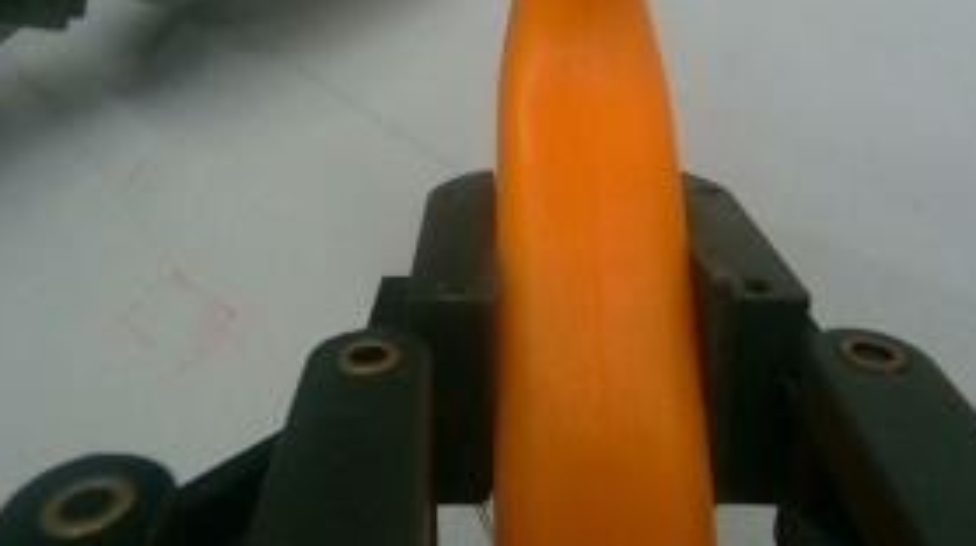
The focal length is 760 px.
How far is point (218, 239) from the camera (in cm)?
27.7
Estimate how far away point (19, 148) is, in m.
0.36
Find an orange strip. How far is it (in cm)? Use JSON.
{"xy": [603, 432], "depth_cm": 7.4}
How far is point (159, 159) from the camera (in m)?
0.32
